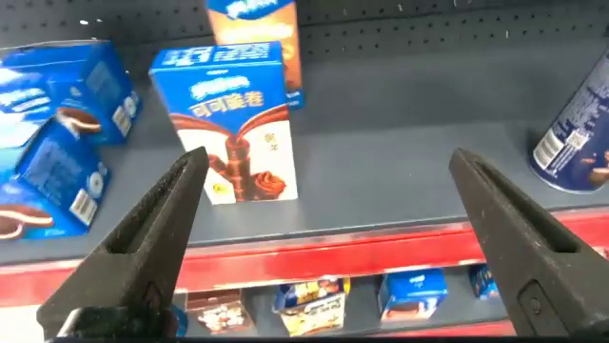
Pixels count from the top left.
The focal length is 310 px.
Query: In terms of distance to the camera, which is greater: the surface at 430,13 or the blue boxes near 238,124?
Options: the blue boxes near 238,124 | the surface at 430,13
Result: the surface at 430,13
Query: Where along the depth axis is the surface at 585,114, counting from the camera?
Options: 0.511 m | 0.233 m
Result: 0.233 m
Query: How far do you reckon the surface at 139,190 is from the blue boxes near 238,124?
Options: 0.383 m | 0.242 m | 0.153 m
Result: 0.153 m
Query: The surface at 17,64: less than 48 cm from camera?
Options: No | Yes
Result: Yes
